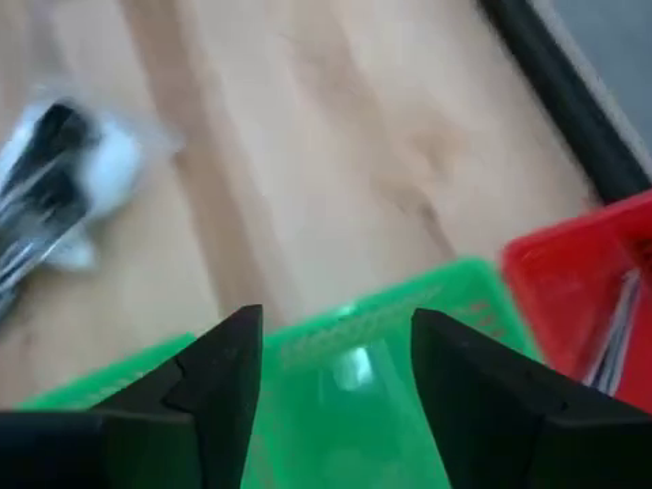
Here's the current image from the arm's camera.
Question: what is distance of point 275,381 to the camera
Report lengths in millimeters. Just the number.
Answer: 219

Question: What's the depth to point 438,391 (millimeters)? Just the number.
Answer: 91

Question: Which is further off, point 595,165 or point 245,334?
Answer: point 595,165

